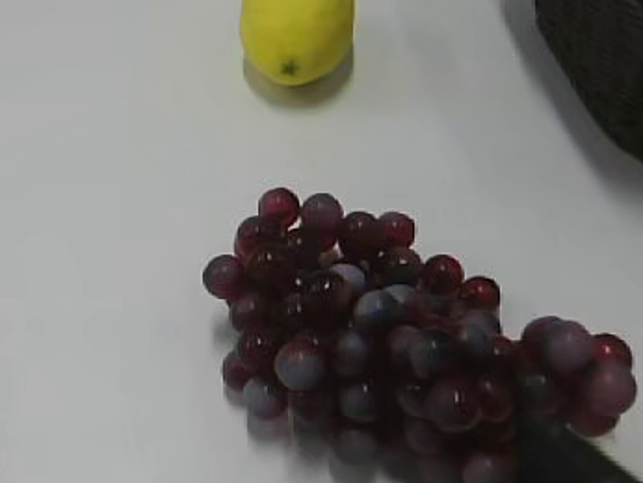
what is distance of the grapes at pixel (415, 361) to the camera 0.325 meters or so.
what is distance of the point at (411, 385) to the camera 0.337 meters or so.
what is distance of the point at (552, 130) to the camera 0.504 meters or so.
what is distance of the point at (500, 433) to the camera 0.337 meters or so.
what is distance of the point at (565, 77) to the camera 0.532 meters or so.
what is distance of the point at (275, 231) to the camera 0.386 meters or so.
